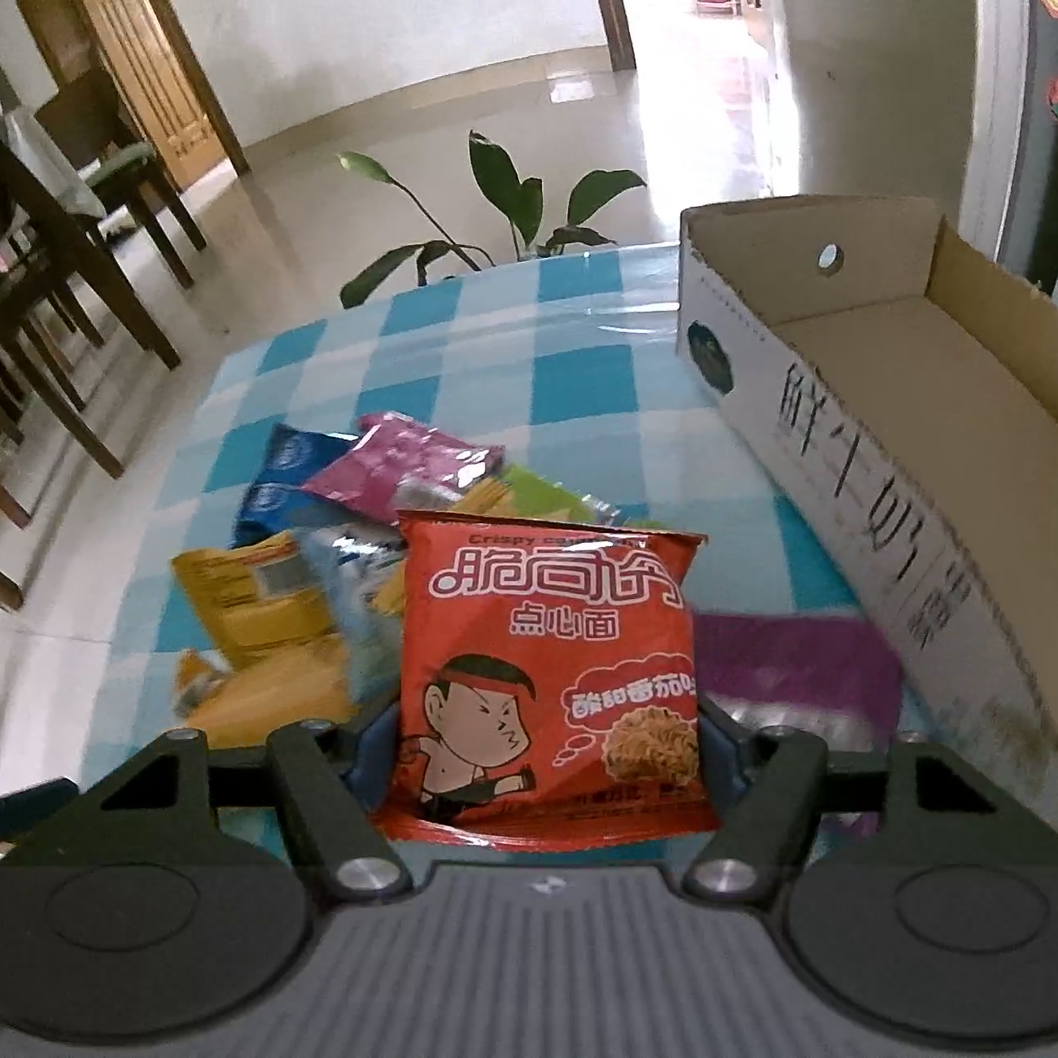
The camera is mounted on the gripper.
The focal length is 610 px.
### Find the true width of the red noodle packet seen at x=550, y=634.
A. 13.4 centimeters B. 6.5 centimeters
B

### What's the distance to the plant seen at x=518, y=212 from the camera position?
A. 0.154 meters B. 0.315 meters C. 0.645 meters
C

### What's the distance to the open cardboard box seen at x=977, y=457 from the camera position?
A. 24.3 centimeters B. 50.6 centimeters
A

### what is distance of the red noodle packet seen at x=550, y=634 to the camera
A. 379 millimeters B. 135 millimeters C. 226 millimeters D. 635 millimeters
B

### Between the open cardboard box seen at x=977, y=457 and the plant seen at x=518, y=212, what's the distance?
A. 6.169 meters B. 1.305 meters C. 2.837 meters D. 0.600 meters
D

